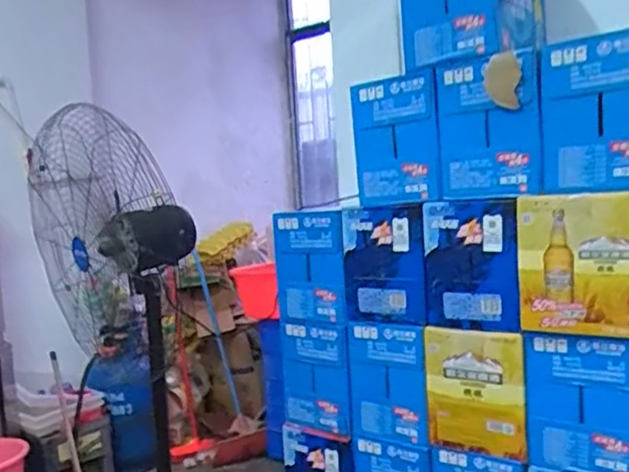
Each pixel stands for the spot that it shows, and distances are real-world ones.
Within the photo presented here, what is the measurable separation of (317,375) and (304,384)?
6.3 centimetres

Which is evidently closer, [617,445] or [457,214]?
[617,445]

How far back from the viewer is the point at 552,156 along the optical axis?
4.098 ft

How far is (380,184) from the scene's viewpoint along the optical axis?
4.854 feet

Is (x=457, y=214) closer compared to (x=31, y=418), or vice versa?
(x=457, y=214)

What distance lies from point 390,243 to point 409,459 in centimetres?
52.0

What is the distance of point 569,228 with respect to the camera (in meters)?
1.208

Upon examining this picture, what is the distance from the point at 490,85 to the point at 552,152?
0.633 ft

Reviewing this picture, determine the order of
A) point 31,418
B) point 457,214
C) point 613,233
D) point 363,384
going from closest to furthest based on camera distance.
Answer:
point 613,233
point 457,214
point 363,384
point 31,418

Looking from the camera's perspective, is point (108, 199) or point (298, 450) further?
point (298, 450)

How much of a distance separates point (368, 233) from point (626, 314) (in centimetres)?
59.0

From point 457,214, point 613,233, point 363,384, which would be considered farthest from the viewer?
point 363,384

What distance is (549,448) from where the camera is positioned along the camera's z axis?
1.287 m

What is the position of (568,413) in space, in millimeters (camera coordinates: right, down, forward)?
(514, 359, 1261)

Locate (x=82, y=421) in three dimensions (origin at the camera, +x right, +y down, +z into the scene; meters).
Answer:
(-0.992, 0.795, 2.715)

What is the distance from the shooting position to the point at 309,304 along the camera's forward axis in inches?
64.86

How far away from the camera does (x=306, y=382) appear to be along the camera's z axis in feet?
5.569

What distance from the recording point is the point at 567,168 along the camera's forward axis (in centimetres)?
123.0

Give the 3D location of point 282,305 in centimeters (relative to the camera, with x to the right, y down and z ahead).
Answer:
(-8.9, 19.6, 177.1)

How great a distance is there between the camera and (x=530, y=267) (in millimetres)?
1260

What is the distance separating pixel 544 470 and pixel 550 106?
745mm

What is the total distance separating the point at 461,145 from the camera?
4.487 ft

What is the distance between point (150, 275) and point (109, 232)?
6.05 inches
